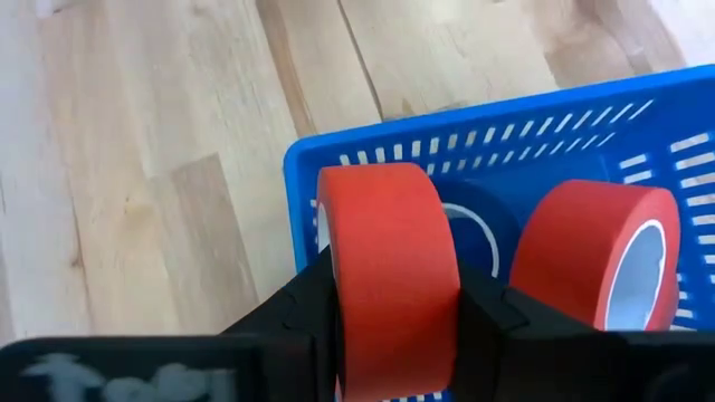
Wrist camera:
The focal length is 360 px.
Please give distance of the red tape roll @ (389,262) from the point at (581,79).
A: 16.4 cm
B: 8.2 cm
A
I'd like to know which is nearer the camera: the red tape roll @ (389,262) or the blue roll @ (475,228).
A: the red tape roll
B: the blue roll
A
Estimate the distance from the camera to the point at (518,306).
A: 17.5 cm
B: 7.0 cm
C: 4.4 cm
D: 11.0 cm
B
